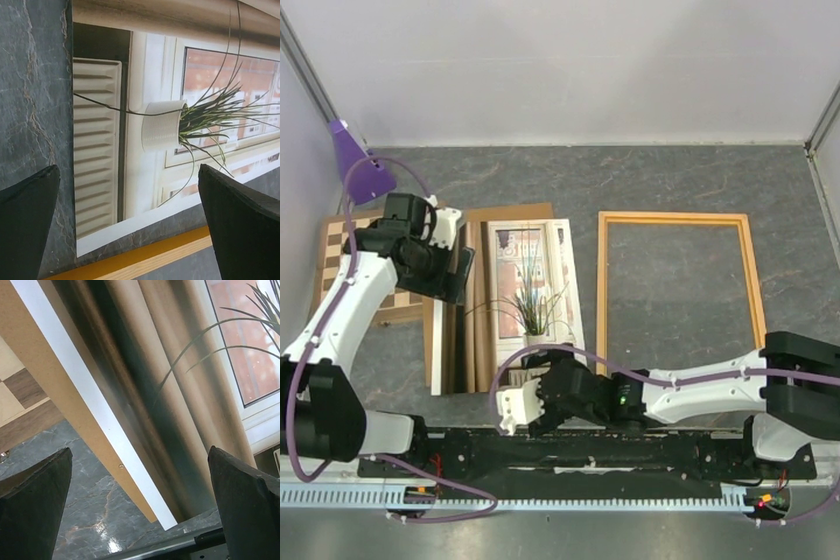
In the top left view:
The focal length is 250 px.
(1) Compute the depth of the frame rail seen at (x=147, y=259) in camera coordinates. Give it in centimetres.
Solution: 23.3 cm
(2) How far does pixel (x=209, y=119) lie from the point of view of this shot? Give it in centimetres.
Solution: 26.9 cm
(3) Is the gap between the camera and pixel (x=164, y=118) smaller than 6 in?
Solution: Nope
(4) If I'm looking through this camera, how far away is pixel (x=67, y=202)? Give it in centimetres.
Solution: 19.0 cm
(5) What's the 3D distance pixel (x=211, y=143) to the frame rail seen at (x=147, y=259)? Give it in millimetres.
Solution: 139 mm
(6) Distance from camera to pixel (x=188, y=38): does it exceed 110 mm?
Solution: Yep
